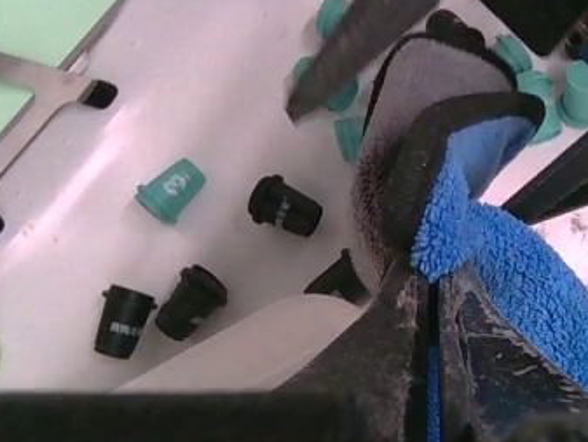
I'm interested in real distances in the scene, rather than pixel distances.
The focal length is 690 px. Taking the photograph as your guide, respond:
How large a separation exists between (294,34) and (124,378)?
283mm

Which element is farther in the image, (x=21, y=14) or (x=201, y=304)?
(x=21, y=14)

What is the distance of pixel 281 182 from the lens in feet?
1.539

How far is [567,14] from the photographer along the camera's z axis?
189mm

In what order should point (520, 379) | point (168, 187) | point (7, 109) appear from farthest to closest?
point (7, 109) → point (168, 187) → point (520, 379)

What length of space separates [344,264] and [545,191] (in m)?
0.266

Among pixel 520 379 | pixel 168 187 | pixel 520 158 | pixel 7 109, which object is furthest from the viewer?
pixel 7 109

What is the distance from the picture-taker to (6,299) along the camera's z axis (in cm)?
53.4

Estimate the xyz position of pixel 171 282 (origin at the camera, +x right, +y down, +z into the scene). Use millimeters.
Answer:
(-83, 42, 496)

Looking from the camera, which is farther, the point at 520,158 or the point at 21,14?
the point at 21,14

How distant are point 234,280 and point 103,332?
88mm

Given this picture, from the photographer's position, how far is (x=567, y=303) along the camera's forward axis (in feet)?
0.467

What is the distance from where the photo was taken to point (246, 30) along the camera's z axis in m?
0.561

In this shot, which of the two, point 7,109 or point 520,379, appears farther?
point 7,109

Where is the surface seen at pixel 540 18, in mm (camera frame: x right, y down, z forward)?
(75, -62, 199)

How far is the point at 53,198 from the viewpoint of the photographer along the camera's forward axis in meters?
0.556

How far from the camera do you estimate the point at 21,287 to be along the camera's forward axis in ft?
1.751

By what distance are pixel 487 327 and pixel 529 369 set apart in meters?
0.016

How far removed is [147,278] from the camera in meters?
0.504

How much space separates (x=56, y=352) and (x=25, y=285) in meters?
0.061

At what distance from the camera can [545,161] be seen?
442 millimetres

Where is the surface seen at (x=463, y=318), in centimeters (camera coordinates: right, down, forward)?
(2.6, 1.5, 10.5)

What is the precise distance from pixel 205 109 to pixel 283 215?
134 mm
